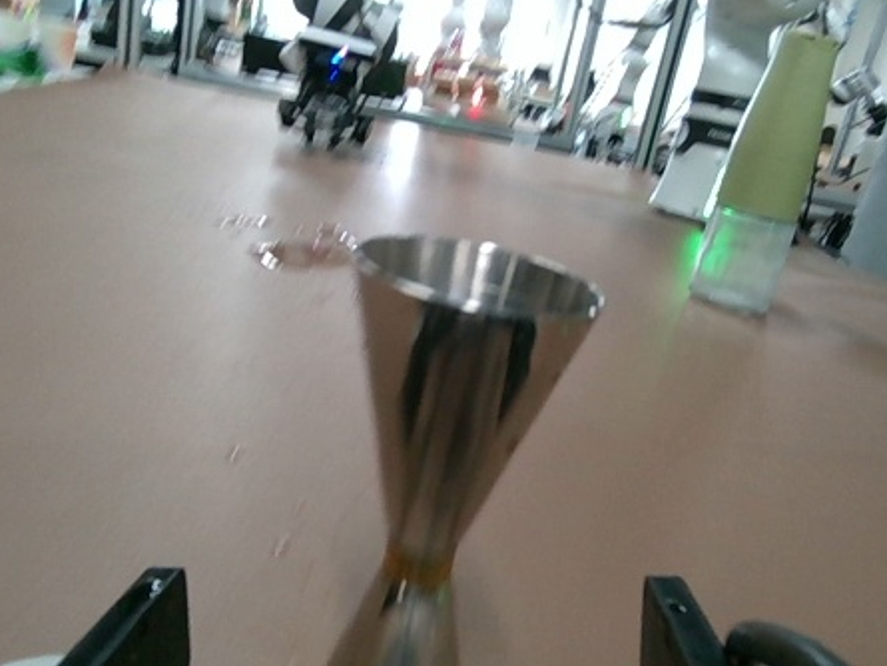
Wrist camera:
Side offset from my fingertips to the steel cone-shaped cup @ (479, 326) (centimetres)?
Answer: 1.3 centimetres right
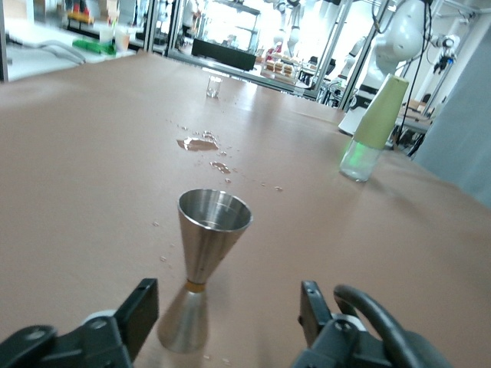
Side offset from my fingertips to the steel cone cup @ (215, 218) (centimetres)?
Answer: 1.1 centimetres left
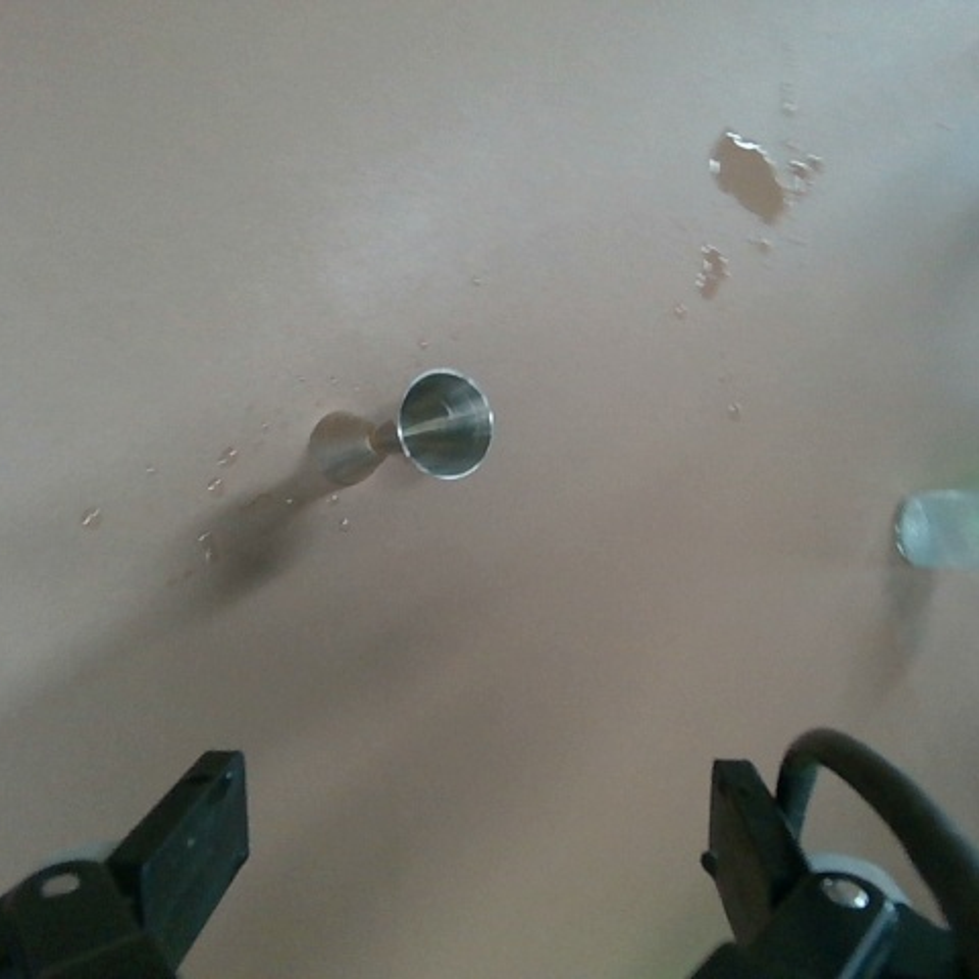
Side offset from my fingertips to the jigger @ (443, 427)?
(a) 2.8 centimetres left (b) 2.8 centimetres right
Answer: a
